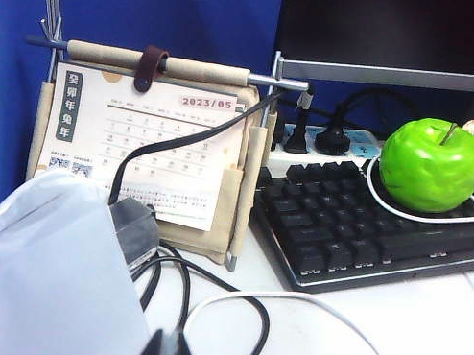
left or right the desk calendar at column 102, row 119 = left
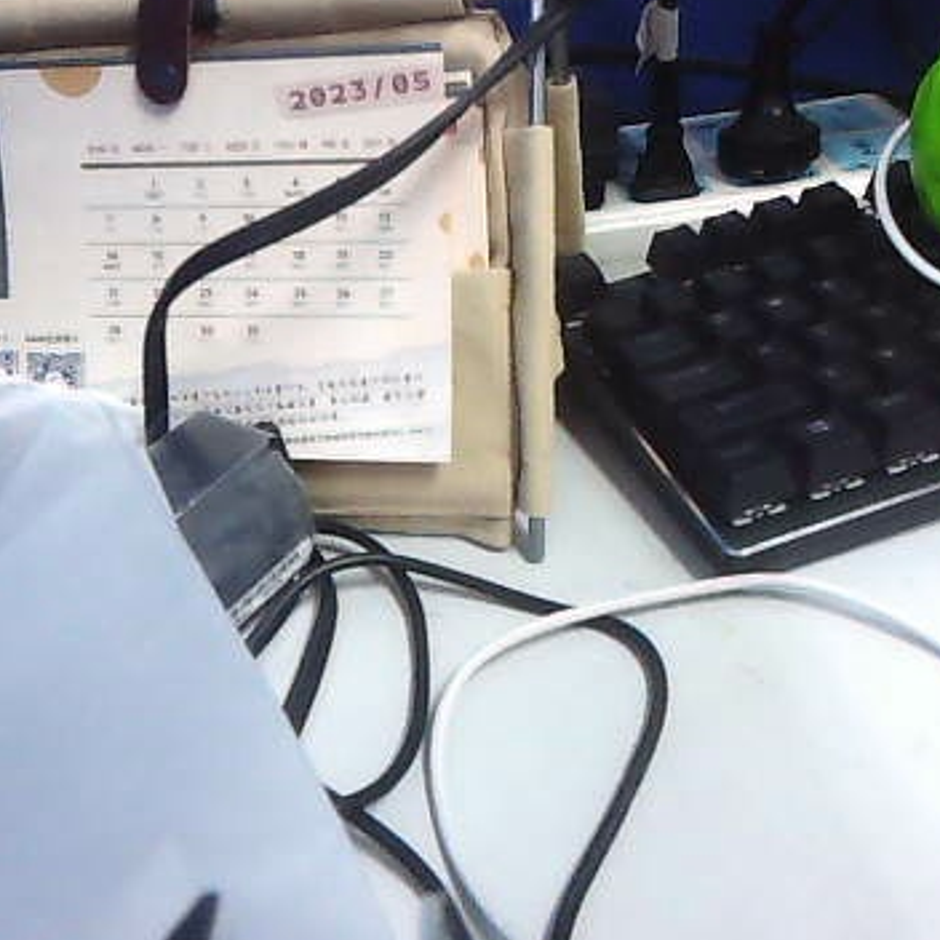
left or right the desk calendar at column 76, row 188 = left
